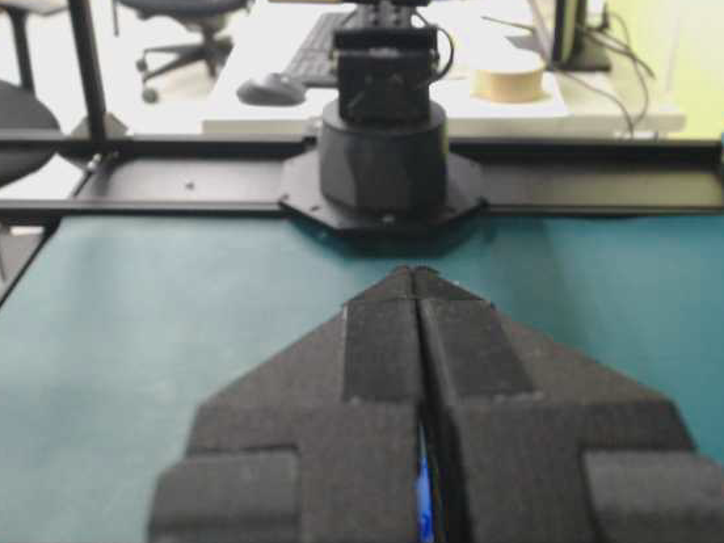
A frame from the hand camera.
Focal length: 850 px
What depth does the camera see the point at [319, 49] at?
1.146 m.

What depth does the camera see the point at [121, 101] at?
3.054 m.

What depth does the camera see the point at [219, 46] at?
3.247 m.

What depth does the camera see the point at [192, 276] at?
0.579 m.

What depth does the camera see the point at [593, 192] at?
0.690 m.

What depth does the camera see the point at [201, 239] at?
0.620 m.

